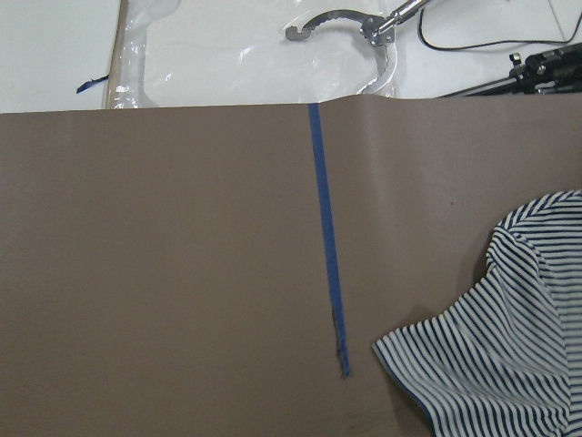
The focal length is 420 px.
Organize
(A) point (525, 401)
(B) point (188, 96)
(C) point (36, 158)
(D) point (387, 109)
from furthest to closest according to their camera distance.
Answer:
(B) point (188, 96) → (D) point (387, 109) → (C) point (36, 158) → (A) point (525, 401)

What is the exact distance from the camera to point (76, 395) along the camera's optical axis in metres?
0.321

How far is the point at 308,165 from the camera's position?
40.1 cm

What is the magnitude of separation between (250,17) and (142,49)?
15.2 centimetres

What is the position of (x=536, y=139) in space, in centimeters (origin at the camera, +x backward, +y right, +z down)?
(-43.0, 25.0, -8.3)

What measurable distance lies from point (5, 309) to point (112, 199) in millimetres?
121

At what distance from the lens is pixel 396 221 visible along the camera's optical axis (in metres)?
0.389

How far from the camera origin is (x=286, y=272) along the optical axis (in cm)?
36.5

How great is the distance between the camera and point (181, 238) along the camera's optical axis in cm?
36.8

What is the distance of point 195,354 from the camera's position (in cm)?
33.7

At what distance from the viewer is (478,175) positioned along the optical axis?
412 mm

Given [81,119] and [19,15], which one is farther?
[19,15]

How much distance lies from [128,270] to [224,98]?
268mm

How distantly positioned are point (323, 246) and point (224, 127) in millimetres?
149

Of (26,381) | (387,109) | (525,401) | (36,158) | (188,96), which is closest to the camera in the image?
(26,381)

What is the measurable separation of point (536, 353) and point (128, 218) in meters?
0.372

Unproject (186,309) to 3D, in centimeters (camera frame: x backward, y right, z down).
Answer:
(-34.9, -8.6, 7.3)

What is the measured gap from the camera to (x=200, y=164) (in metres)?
0.393

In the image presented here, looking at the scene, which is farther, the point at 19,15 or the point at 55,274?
the point at 19,15

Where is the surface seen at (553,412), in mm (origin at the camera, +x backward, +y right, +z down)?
(-341, 212, 156)

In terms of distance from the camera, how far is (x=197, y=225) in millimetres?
374

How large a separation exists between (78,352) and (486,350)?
0.329 metres

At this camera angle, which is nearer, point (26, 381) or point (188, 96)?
point (26, 381)
